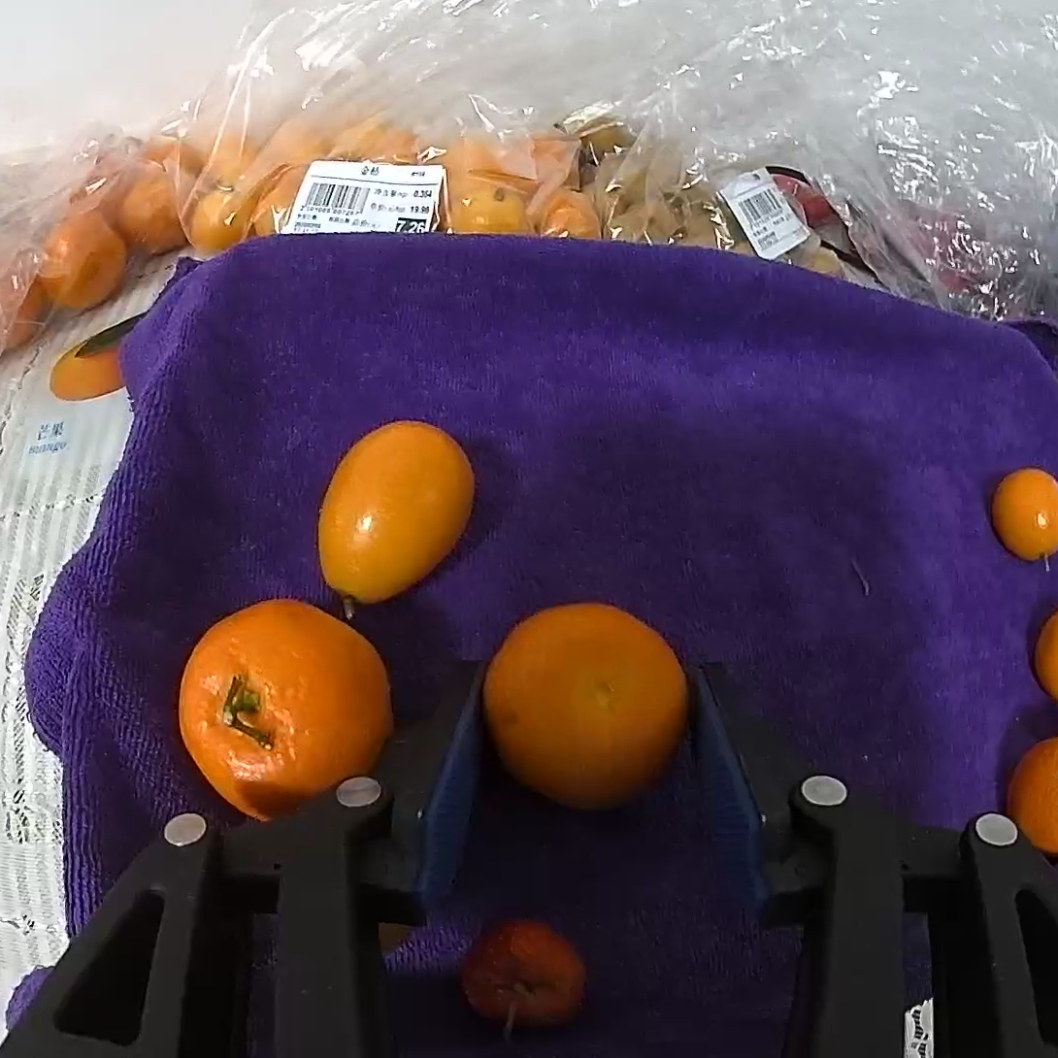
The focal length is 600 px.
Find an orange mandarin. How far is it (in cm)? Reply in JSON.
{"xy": [586, 703], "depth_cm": 9.9}
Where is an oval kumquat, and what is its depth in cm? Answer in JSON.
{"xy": [394, 521], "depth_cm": 11.9}
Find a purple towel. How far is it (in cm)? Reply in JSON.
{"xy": [697, 395], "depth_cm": 18.8}
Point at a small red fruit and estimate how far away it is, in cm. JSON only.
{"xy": [523, 974], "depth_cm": 8.3}
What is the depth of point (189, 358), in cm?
12.2
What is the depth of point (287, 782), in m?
0.083
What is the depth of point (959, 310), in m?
0.239
